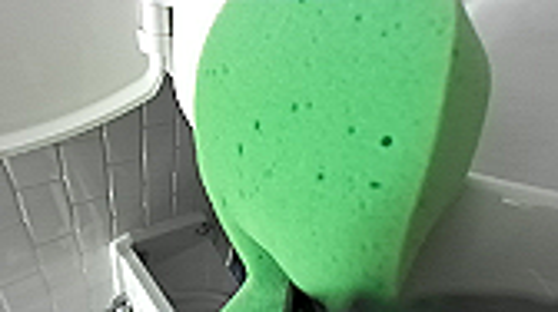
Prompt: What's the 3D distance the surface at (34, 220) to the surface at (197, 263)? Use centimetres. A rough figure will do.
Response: 47 cm

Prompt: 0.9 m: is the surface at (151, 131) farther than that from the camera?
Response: no

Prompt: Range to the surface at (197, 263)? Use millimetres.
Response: About 931 mm.

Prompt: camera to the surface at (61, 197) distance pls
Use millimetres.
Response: Looks like 606 mm.

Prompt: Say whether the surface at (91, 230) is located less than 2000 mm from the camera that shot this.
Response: yes

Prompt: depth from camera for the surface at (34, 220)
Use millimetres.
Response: Approximately 590 mm.

